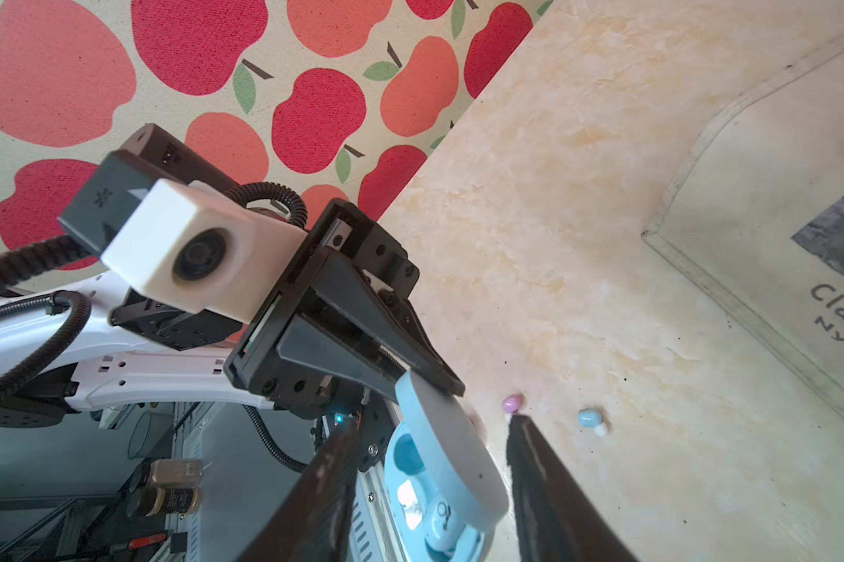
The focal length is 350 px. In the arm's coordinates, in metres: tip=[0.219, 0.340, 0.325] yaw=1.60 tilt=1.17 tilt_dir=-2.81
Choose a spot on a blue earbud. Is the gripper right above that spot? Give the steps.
Blue earbud: at (590, 419)
Going straight down, the gripper lands at: (638, 482)
Gap right in the picture ~ -0.026 m
Gap up in the picture ~ 0.047 m
Picture right, in the arm's axes = (cos(yaw), sin(yaw)) = (cos(1.60), sin(1.60)) = (-0.029, 1.000)
Picture up, in the arm's axes = (-sin(yaw), cos(yaw)) = (-1.000, -0.029)
Move = gap right * picture right + gap up * picture up = -0.026 * (-0.029, 1.000) + 0.047 * (-1.000, -0.029) = (-0.046, -0.027) m
Target = tip + move = (0.219, 0.340) + (-0.046, -0.027) = (0.173, 0.313) m
Distance to move = sqrt((-0.046)**2 + (-0.027)**2) = 0.053 m
Lined up (within 0.02 m)? 0.053 >= 0.02, so no
